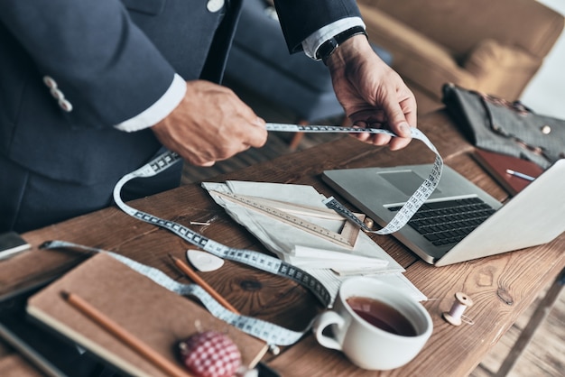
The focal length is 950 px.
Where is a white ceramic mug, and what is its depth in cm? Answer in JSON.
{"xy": [369, 335], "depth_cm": 102.0}
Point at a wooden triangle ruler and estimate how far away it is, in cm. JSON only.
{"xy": [295, 219], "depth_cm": 127.1}
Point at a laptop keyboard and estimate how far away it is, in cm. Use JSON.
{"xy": [449, 219], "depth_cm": 148.1}
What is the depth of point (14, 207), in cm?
126.0
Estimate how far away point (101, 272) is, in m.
1.019
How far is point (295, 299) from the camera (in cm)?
114.1
